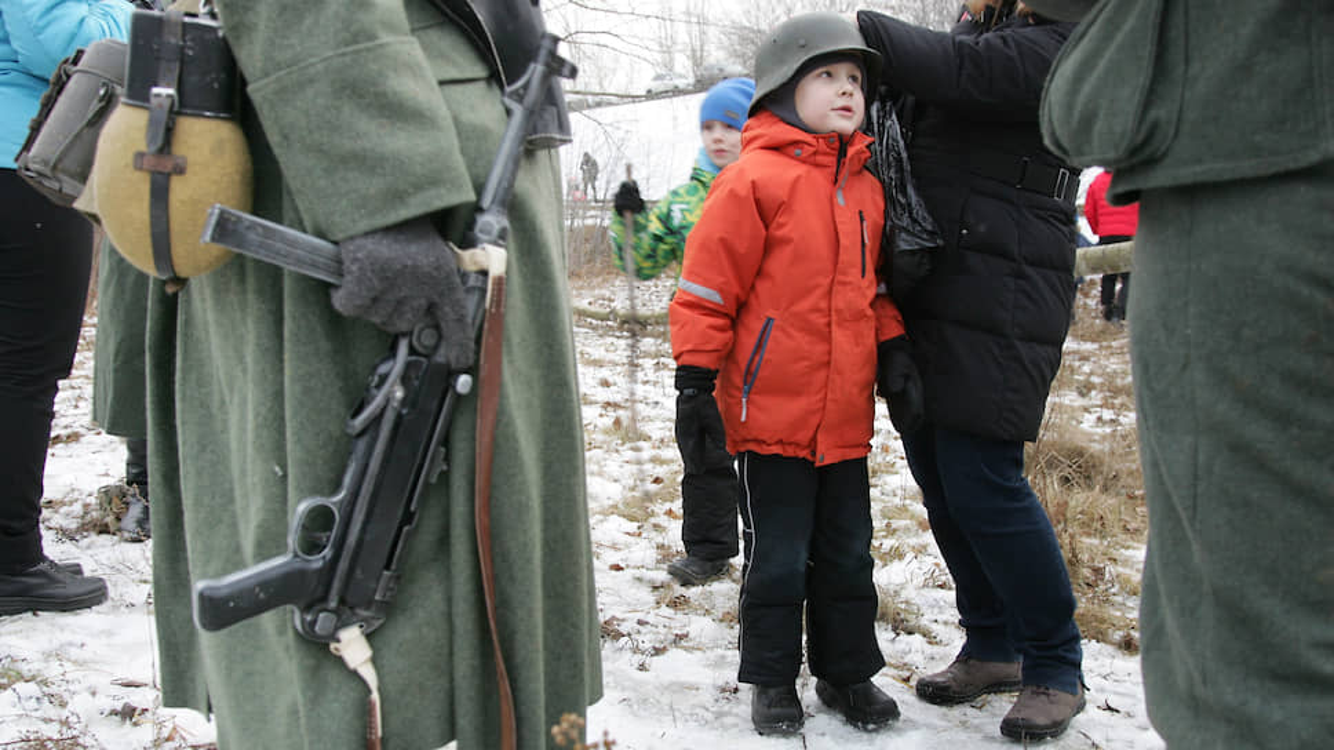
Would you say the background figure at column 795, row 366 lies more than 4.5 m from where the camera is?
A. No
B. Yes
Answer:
A. No
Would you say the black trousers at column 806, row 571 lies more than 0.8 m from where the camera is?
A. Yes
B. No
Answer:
A. Yes
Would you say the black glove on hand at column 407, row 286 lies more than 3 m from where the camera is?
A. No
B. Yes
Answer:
A. No
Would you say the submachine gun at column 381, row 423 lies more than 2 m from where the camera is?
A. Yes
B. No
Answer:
B. No
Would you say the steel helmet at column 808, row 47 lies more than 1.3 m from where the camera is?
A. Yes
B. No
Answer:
A. Yes
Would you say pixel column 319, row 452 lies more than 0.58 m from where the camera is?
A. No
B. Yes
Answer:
B. Yes
